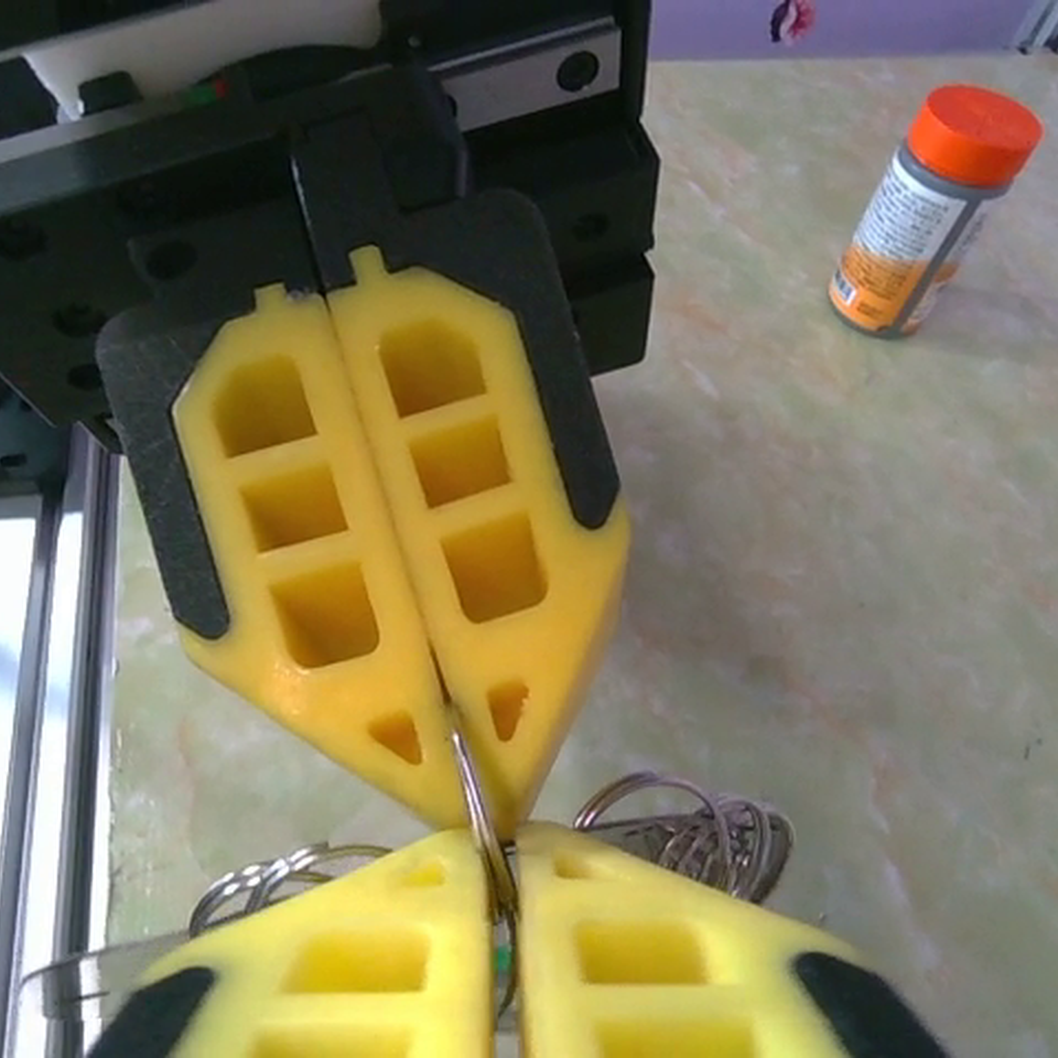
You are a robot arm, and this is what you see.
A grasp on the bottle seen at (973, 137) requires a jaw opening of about 5 centimetres.
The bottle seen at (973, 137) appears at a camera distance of 36 centimetres.
